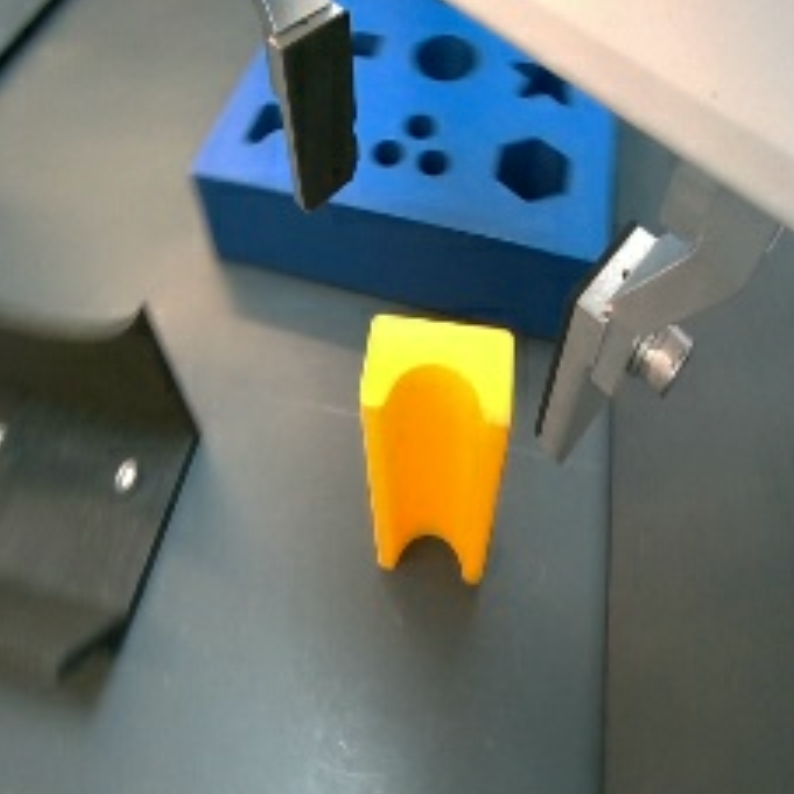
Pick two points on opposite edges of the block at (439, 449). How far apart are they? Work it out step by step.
True size ≈ 4.6 cm
Opposite edges: (365, 442), (504, 457)
Size in the image = √((504 − 365)² + (457 − 442)²) = 140 px
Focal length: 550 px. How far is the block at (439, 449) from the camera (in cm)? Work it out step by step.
Depth = focal length × true size ÷ size in the image = 550 × 4.6 ÷ 140 = 18.1 cm
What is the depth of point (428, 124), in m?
0.325
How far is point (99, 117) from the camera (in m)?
0.418
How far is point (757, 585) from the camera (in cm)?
19.0
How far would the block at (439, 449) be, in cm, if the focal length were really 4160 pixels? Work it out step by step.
Depth = focal length × true size ÷ size in the image = 4160 × 4.6 ÷ 140 = 136.7 cm
